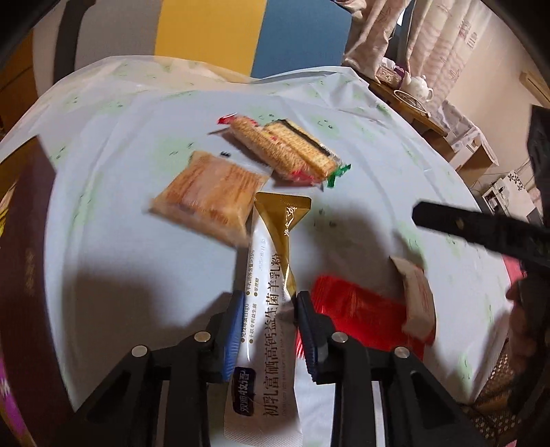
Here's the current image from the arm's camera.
<question>What's the length of the vector from the spot at pixel (434, 252) to the spot at pixel (157, 172)?
(A) 723 mm (B) 151 mm (C) 69 mm (D) 330 mm</question>
<answer>(D)</answer>
<question>Give me the depth of the spot at pixel (396, 255).
(A) 45 mm (B) 93 mm (C) 192 mm (D) 397 mm</question>
<answer>(C)</answer>
<question>Depth estimate for the spot at pixel (434, 252), please.
(A) 138 mm (B) 343 mm (C) 217 mm (D) 87 mm</question>
<answer>(C)</answer>
